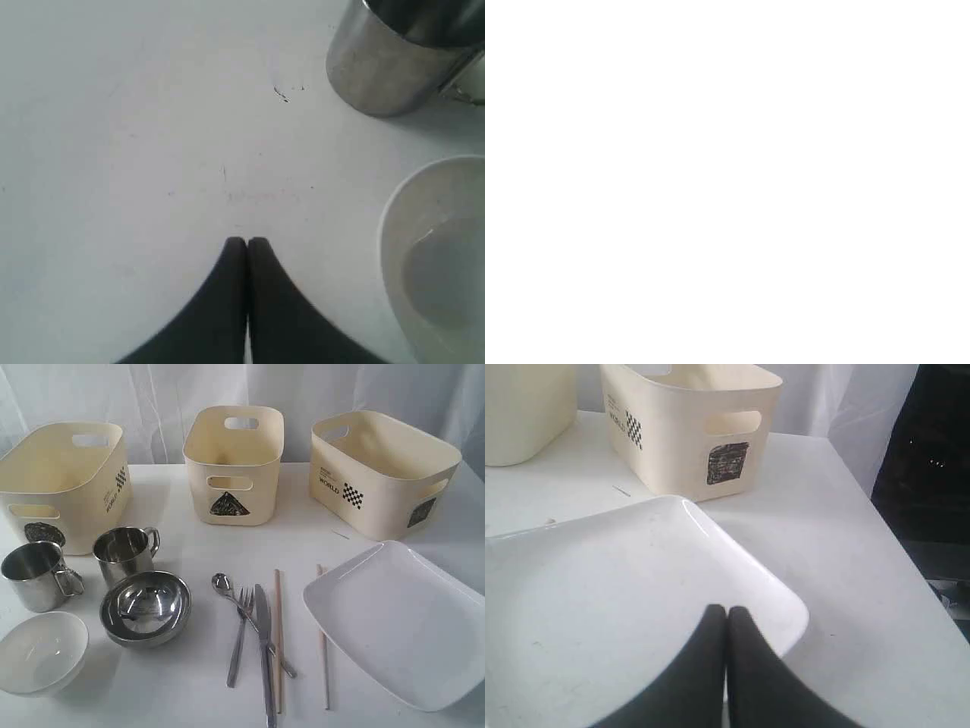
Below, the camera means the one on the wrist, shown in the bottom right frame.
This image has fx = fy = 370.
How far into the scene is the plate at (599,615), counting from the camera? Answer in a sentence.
The z-distance from the camera to the plate at (599,615) is 323 millimetres.

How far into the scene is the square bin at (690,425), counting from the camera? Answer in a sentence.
The z-distance from the camera to the square bin at (690,425) is 392 millimetres.

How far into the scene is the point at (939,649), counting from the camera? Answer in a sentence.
The z-distance from the camera to the point at (939,649) is 340 millimetres.

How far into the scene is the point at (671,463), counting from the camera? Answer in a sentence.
The z-distance from the camera to the point at (671,463) is 426 millimetres.

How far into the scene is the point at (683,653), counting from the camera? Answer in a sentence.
The z-distance from the camera to the point at (683,653) is 87 millimetres.

